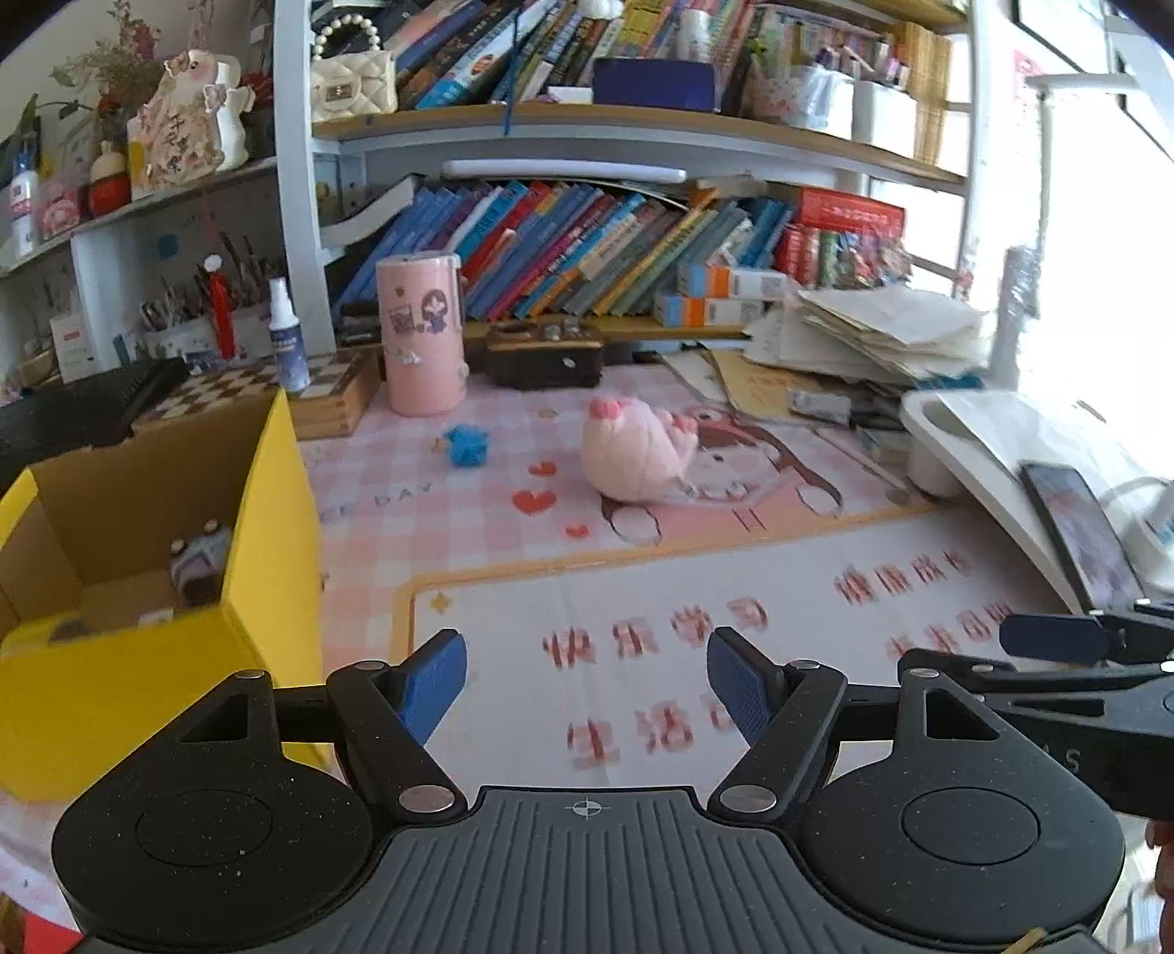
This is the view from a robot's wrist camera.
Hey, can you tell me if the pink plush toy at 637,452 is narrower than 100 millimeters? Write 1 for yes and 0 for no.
1
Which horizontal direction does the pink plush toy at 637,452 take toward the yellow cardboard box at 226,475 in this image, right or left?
Left
